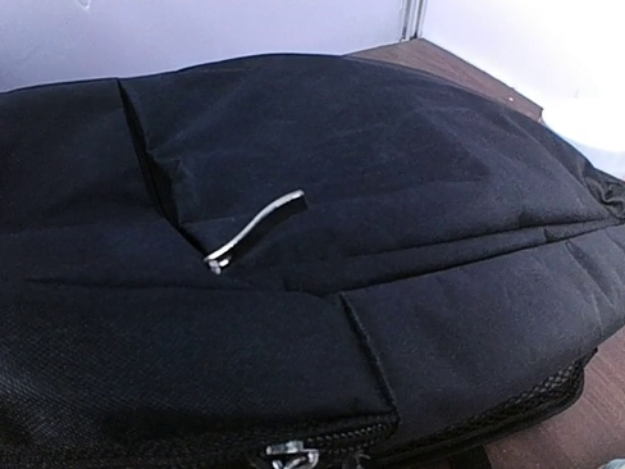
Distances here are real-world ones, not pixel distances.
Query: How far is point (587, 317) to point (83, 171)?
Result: Around 25.1 centimetres.
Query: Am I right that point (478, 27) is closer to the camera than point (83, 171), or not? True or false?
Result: False.
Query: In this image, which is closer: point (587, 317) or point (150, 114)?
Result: Point (587, 317).
